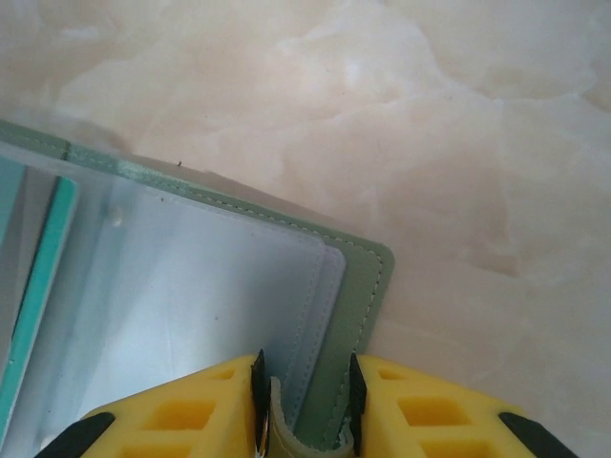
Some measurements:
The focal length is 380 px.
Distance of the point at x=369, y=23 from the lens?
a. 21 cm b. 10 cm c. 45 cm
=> b
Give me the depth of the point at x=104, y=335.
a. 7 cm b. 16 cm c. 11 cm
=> c
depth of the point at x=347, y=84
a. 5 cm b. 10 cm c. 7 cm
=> b
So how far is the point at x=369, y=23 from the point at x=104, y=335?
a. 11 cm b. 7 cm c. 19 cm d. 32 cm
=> a
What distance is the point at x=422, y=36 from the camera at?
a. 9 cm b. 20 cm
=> a
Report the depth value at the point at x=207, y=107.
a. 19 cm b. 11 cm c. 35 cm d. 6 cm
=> b
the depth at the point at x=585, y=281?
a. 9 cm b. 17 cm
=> a
